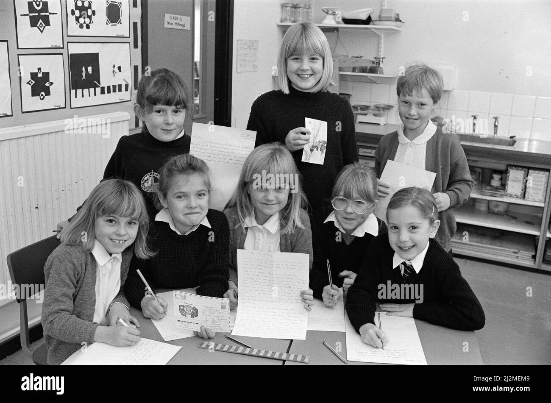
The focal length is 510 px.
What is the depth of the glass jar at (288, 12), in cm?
444.9
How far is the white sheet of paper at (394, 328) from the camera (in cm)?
136.8
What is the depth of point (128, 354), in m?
1.28
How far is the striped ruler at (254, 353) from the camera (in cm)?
130.7
